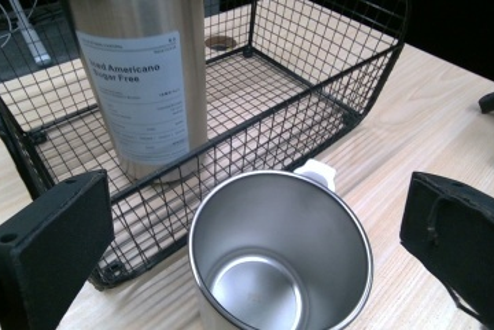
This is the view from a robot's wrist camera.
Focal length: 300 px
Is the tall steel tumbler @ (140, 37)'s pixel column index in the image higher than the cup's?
no

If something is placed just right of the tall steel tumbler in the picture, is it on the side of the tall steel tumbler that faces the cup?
yes

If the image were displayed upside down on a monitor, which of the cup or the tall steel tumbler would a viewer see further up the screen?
the cup

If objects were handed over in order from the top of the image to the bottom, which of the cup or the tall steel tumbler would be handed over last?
the cup

